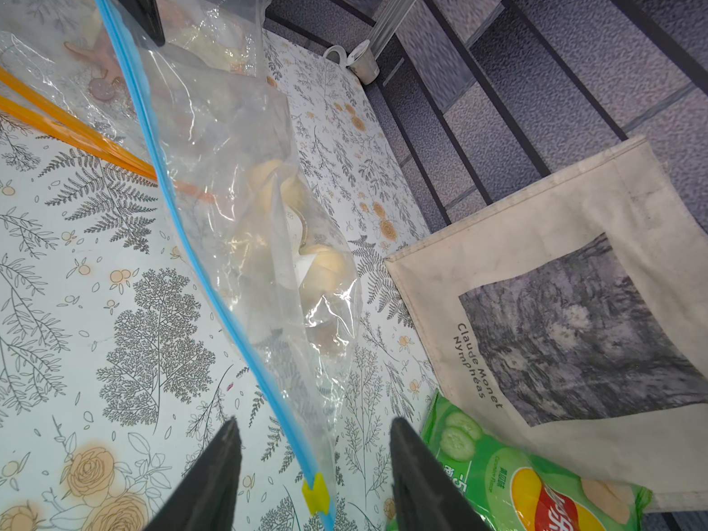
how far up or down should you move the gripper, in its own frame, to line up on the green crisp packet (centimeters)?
Nudge it 22.0 cm down.
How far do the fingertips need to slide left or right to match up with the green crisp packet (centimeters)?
Looks like 19.6 cm to the right.
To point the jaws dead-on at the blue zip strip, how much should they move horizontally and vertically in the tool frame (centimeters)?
Move 10.2 cm to the left and 11.7 cm up.
